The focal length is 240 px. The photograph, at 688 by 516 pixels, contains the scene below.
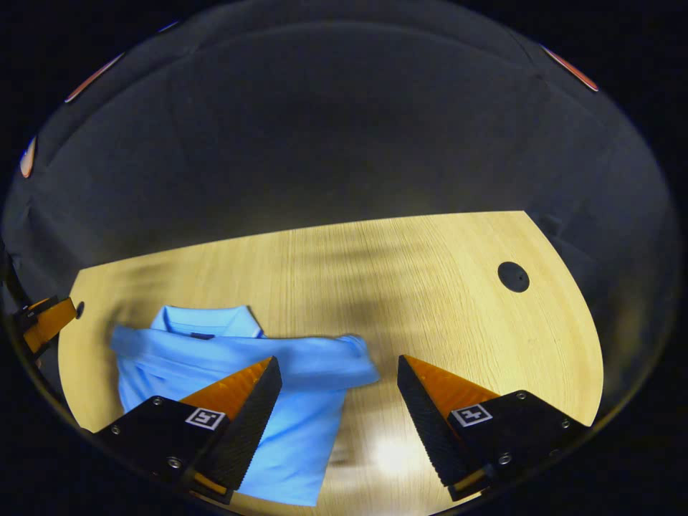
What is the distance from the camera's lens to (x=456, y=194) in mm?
288

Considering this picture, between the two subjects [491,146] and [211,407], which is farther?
[491,146]

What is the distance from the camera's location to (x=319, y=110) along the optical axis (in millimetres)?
156

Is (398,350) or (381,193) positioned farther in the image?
(381,193)

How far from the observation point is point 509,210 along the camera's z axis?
1.087 ft

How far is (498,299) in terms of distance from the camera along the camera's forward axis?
0.783 ft

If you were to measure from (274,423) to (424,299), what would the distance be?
8.77 inches

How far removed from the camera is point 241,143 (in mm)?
175

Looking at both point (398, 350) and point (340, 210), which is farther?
point (340, 210)

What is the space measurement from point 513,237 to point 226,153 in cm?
42.1

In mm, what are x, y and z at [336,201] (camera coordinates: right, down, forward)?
(-9, -82, 282)

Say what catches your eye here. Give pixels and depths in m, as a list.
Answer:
- wooden table (418,287): 0.260 m
- shirt (256,350): 0.212 m

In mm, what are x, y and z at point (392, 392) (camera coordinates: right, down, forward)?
(48, 144, 180)

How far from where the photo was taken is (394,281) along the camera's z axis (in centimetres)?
26.9

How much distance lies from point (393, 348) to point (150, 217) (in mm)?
367

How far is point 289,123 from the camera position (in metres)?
0.165

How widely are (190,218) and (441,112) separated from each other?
334mm

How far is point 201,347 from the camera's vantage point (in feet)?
0.714
